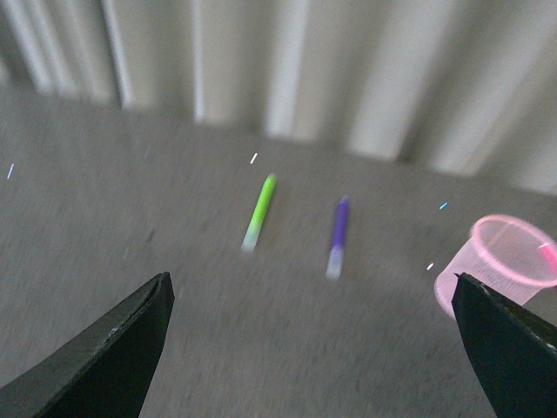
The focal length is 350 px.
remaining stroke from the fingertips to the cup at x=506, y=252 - 23.7 cm.
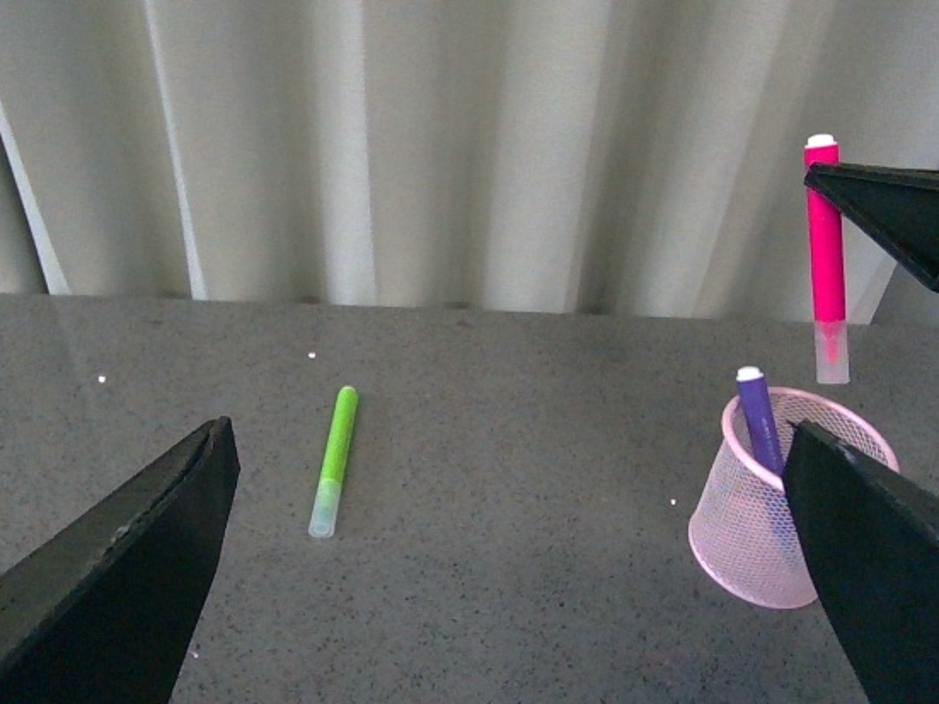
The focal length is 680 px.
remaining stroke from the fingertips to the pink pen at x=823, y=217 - 20.8 cm.
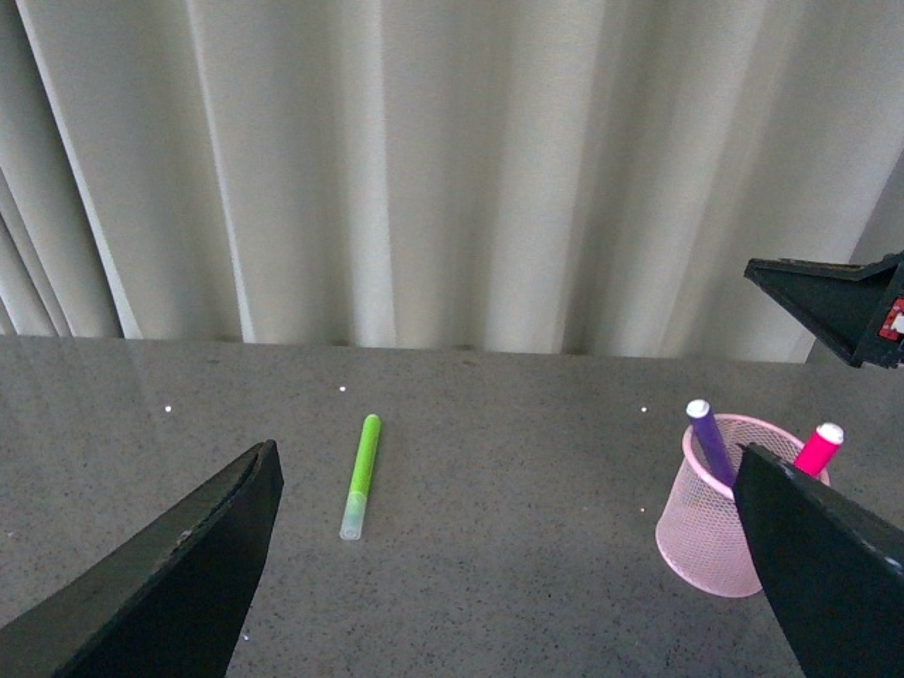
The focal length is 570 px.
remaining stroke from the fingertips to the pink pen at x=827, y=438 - 16.3 cm.
